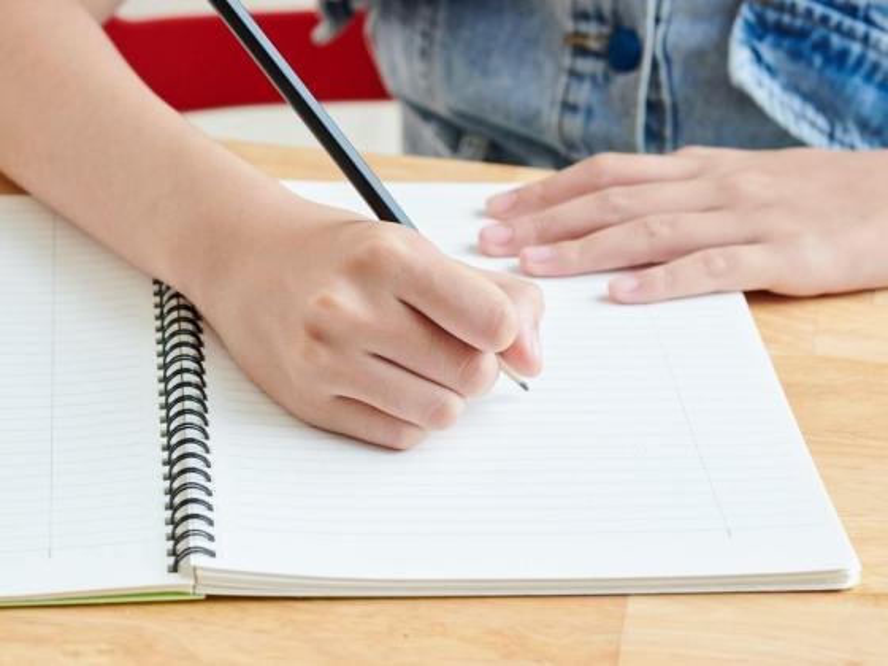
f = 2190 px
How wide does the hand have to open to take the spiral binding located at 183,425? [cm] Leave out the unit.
1.4
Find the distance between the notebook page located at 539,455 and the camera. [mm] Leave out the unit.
643
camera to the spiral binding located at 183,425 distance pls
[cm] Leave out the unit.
64.1
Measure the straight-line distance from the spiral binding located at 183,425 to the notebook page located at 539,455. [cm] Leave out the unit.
10.5
